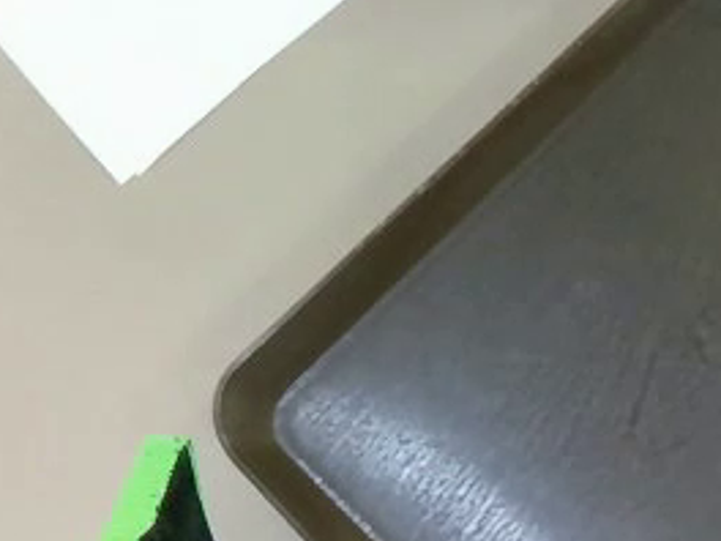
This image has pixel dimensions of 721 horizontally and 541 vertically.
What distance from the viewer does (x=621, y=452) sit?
41.8 cm

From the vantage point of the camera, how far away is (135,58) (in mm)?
508

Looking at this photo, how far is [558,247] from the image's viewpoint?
1.450ft

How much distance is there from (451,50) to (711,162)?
139 mm

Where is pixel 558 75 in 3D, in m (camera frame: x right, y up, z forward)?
(0.091, 0.090, 0.448)

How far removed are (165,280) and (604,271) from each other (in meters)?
0.20

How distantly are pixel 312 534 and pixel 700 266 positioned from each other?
207 millimetres

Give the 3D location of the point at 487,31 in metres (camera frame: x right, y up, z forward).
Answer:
(0.063, 0.119, 0.484)

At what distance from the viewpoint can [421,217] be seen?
441 mm

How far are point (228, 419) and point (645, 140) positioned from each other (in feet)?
0.75

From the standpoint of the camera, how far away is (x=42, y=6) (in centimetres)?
53.1

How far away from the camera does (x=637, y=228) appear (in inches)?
17.25

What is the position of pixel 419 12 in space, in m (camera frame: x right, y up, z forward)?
(0.029, 0.131, 0.494)

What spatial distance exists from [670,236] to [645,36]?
4.12 inches

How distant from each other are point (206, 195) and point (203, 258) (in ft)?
0.10

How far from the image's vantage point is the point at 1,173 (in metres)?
0.49

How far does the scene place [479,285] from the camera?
443mm

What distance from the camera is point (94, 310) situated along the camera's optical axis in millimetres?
461
